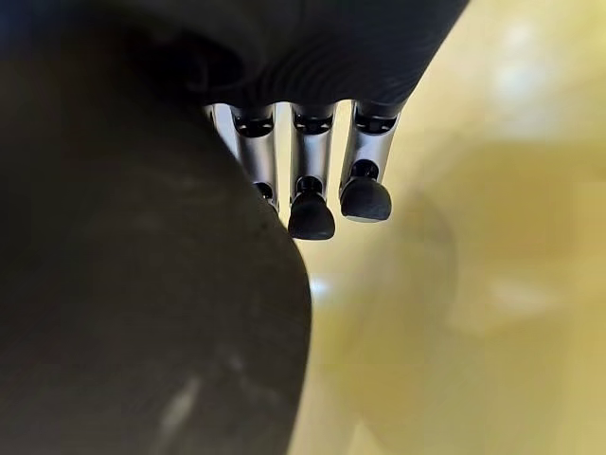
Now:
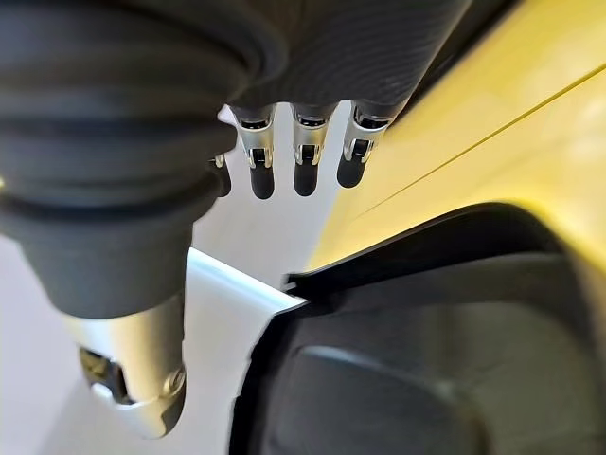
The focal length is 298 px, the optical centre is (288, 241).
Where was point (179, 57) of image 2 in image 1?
on the gripper
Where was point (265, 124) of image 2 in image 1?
on the gripper
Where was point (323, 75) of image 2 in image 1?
on the gripper
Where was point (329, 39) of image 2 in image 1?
on the gripper
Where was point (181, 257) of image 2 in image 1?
on the gripper
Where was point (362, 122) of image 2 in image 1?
on the gripper
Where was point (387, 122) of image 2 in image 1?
on the gripper
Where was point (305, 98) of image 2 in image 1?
on the gripper
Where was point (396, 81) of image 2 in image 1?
on the gripper
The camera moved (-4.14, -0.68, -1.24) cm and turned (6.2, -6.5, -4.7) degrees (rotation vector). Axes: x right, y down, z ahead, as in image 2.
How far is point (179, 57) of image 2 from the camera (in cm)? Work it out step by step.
Same point in image 1: it moves with the camera, so can't triangulate
Depth ~ 4.4 cm
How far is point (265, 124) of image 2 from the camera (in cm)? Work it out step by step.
Same point in image 1: it moves with the camera, so can't triangulate
Depth ~ 13.4 cm
